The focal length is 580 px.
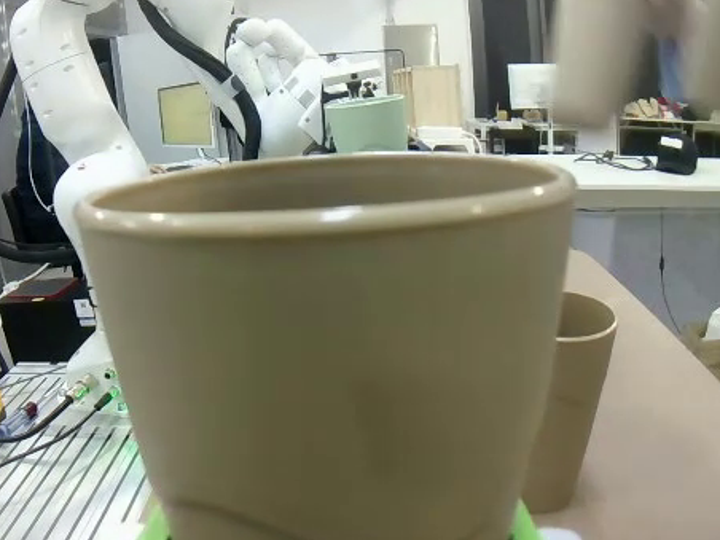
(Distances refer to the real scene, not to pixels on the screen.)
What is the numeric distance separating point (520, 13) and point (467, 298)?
20.565ft

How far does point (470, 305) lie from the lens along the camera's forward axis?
0.068 metres

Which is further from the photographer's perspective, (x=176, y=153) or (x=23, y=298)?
(x=176, y=153)

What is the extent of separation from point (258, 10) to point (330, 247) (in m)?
6.042

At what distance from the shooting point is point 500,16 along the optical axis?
5477 mm

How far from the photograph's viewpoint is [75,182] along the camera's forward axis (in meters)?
0.671

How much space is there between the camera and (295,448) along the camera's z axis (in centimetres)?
7.0

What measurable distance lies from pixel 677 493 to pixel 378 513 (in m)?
0.455

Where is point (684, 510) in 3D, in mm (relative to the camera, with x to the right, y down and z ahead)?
(272, 191, 386)

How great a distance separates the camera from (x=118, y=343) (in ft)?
0.244

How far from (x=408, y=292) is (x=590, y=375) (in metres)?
0.335

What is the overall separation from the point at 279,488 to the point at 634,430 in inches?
20.61

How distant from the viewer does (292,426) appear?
6.9 cm

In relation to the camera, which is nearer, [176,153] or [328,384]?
[328,384]

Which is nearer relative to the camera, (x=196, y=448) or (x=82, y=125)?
(x=196, y=448)

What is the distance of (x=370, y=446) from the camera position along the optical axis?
0.071 metres

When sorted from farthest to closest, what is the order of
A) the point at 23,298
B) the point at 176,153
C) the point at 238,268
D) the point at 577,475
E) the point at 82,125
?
the point at 176,153 → the point at 23,298 → the point at 82,125 → the point at 577,475 → the point at 238,268

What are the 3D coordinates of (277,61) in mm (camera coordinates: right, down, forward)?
(-352, -941, 2422)

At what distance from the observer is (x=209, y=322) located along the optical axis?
2.58 inches

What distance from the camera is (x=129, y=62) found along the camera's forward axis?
3642 mm

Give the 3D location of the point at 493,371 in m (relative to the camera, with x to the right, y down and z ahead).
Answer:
(0.018, 0.013, 0.074)

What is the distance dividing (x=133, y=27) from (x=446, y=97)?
179.81 inches

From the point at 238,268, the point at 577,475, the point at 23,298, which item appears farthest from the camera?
the point at 23,298
